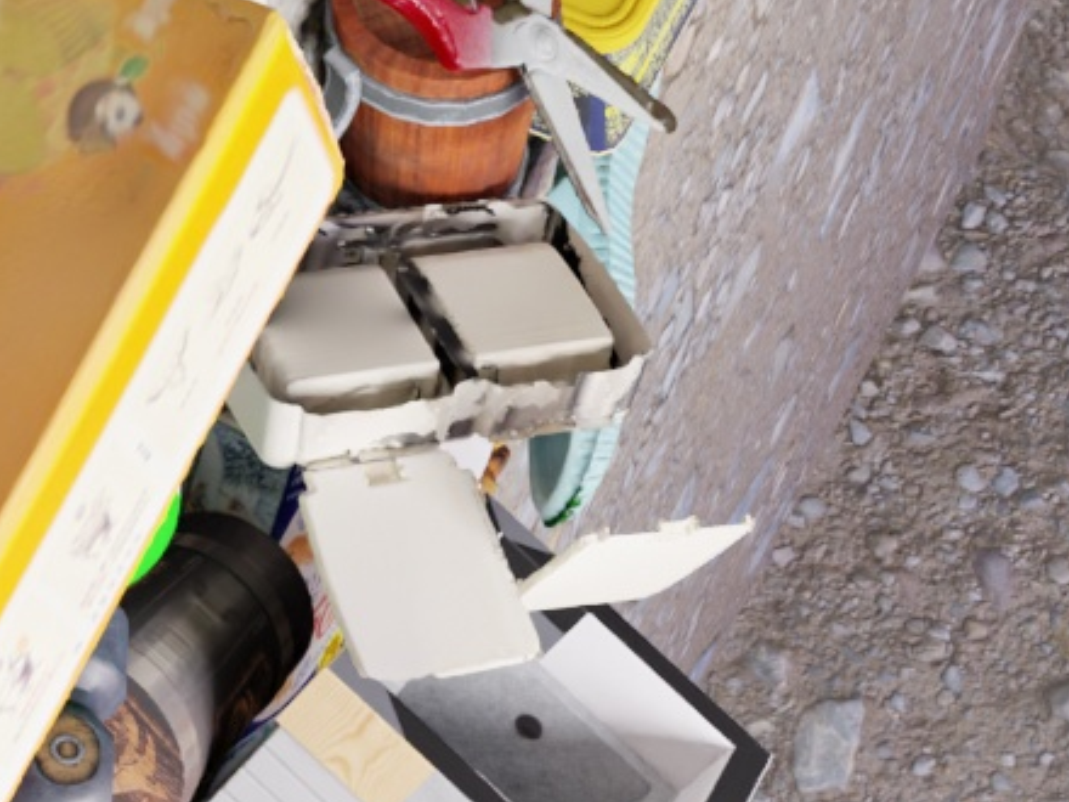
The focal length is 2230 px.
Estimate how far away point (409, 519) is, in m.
0.71
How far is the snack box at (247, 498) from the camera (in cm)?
93.0
